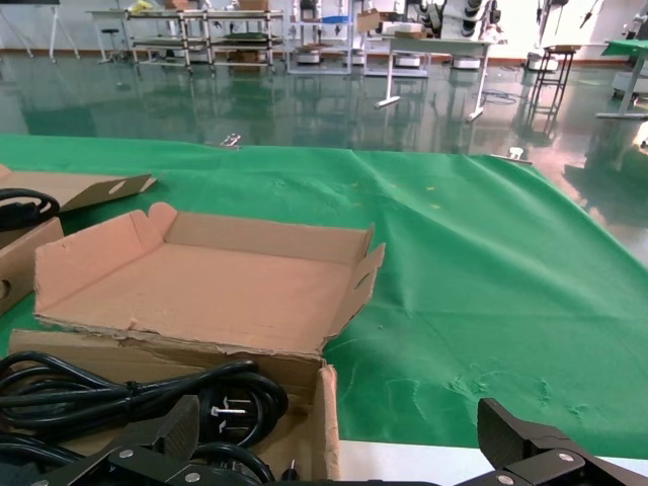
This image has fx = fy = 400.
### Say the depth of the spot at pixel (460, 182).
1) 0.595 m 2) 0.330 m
1

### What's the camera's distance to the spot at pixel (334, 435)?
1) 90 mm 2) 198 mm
2

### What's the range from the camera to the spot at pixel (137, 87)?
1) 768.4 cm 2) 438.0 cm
2

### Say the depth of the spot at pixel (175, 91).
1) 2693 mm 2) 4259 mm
2

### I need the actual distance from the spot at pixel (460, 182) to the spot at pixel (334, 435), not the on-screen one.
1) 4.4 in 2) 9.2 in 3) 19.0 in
3

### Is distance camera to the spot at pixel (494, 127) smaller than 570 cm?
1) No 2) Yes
2

